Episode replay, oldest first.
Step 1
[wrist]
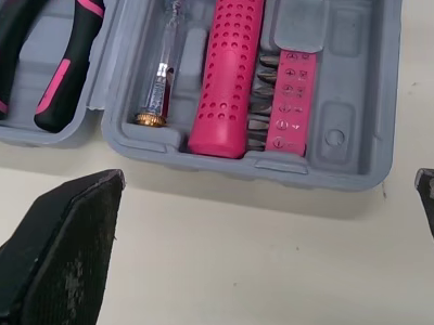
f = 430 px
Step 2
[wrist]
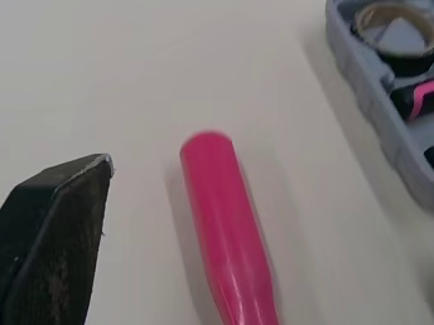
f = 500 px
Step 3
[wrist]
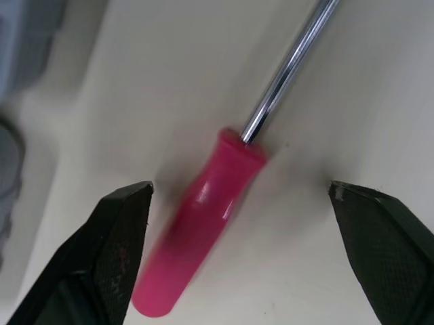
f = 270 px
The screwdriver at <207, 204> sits 9.6 cm from the camera.
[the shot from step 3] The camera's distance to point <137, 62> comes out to 8.6 cm.
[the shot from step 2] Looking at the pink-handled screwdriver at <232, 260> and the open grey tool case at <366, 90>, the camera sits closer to the pink-handled screwdriver.
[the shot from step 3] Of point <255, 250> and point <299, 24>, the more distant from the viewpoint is point <255, 250>.
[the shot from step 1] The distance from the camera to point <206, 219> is 18.3 cm.
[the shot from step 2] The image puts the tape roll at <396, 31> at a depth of 22.5 cm.
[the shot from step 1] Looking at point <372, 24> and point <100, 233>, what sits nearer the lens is point <100, 233>.
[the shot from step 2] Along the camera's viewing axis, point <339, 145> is 20.2 cm out.
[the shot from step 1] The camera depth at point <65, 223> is 7.0 cm.
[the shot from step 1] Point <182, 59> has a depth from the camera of 19.0 cm.
